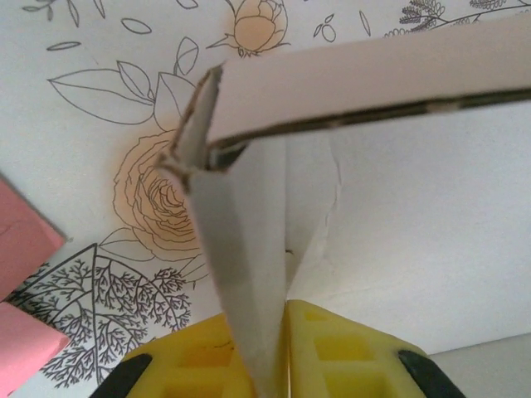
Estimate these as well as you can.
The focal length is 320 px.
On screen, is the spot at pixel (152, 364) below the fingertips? yes
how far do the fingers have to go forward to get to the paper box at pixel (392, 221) about 3.2 cm
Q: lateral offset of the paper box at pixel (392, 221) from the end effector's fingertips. right by 4.3 cm
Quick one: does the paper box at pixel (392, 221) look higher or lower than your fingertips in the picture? higher
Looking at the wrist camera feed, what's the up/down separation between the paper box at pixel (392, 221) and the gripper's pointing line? up by 1.4 cm
